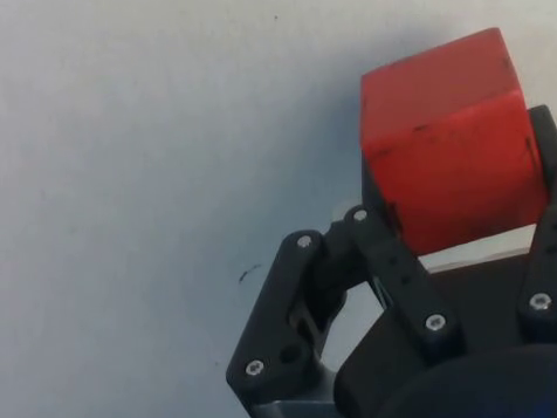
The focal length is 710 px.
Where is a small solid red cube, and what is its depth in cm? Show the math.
Pixel: (448, 143)
Opposite edges: (368, 167), (529, 120)
Size in pixels = √((529 - 368)² + (167 - 120)²) = 168 px
Real size ≈ 4.5 cm
Depth = focal length · real size / size in pixels = 710 · 4.5 / 168 = 19.0 cm
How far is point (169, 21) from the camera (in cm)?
28.2
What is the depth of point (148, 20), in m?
0.282
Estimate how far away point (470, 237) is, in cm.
21.1
